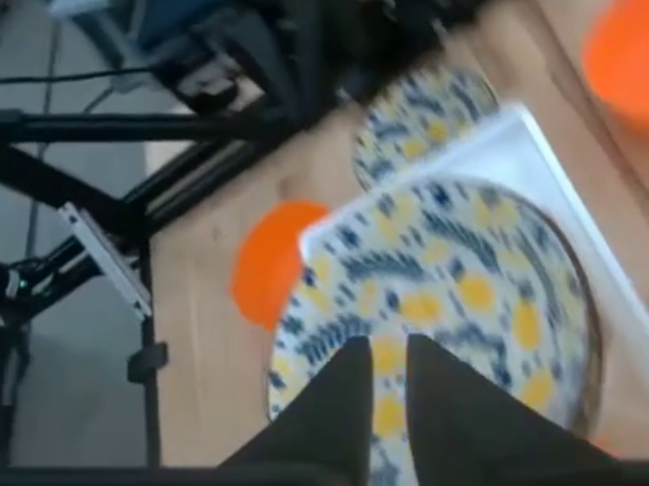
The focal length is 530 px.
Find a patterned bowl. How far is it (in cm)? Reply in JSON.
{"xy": [437, 101], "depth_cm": 42.9}
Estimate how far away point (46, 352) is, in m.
2.258
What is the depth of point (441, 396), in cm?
8.0
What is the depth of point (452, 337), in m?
0.209
